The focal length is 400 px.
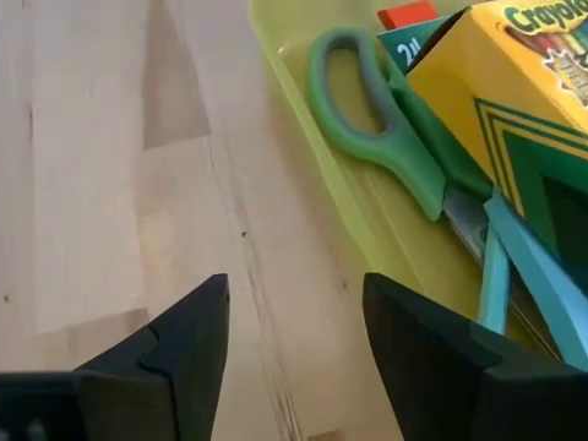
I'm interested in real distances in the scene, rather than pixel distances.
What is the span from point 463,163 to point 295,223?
6.5cm

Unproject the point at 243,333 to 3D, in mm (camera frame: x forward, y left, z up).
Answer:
(143, 19, -41)

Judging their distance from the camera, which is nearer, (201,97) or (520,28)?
(520,28)

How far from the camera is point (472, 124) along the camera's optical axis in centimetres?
12.4

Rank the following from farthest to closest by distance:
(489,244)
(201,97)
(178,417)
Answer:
(201,97)
(489,244)
(178,417)

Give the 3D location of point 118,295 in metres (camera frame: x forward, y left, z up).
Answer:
(0.149, 0.068, -0.029)

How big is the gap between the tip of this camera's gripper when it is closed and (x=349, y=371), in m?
0.04

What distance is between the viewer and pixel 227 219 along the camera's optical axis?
162 mm

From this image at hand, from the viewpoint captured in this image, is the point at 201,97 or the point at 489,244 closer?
the point at 489,244

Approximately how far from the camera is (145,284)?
15.1 cm

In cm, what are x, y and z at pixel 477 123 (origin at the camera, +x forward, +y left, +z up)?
(12.3, -5.5, 2.9)

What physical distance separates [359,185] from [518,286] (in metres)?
0.07

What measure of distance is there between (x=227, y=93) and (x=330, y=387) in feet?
0.45

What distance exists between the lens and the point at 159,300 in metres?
0.15

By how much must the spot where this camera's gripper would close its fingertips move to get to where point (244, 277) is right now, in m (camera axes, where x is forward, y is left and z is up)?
(0.042, 0.022, -0.003)

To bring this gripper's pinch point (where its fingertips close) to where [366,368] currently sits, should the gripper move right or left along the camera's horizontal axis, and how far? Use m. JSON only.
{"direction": "right", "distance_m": 0.022}

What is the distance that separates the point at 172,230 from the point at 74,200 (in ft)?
0.16

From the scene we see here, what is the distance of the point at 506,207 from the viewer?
128 mm

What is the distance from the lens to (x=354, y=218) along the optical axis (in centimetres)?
15.7

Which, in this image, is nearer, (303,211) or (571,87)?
(571,87)

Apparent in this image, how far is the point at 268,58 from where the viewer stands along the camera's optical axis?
196 millimetres

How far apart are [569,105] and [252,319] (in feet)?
0.38

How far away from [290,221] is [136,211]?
0.215 ft

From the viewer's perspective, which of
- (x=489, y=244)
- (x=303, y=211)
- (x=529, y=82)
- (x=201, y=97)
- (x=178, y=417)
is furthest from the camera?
(x=201, y=97)

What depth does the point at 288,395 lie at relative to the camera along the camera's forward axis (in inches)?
5.28

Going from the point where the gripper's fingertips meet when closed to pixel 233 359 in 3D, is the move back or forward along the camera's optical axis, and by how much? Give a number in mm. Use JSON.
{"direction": "forward", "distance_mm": 29}

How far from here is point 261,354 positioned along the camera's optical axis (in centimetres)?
14.0
